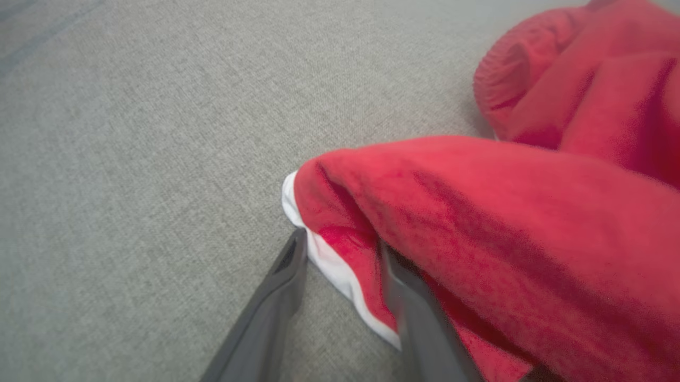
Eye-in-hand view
Which one is less deep in the scene, point (224, 123) or point (250, 345)? -> point (250, 345)
Taking depth into account, what's the distance between point (411, 85) and point (224, 123)? No need to be exact. -> about 9 centimeters
Measure how far point (106, 239) and point (335, 354) are from each other. No need to be exact. -> about 10 centimeters
